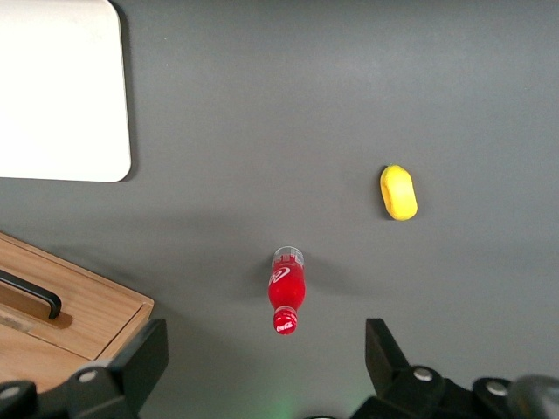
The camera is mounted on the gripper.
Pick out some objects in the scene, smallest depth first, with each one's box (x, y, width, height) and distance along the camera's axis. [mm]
red bottle: [268, 246, 38, 89]; 444 mm
yellow computer mouse: [380, 165, 38, 56]; 491 mm
wooden drawer box: [0, 233, 154, 159]; 506 mm
white rectangular board: [0, 0, 131, 182]; 510 mm

